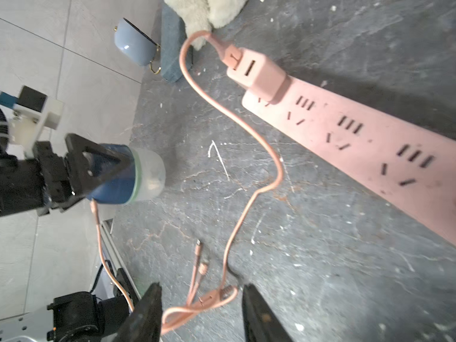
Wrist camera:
Relative to the jaws, the side-to-side position of the plug located at (x=257, y=73) is 4.2 centimetres to the right.
Counting only the direction the gripper points, the plug located at (x=257, y=73) is ahead of the jaw tips by 12.3 centimetres.
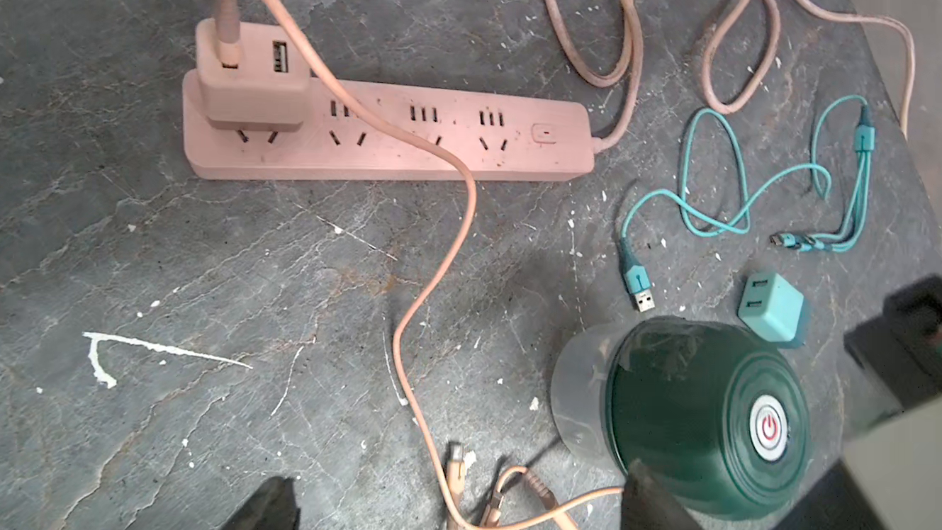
Relative to the jaws, the side-to-side position of the pink adapter located at (x=268, y=126) is 8.6 centimetres to the left.
Counting only the direction the gripper points, the pink adapter located at (x=268, y=126) is ahead of the jaw tips by 15.1 centimetres.
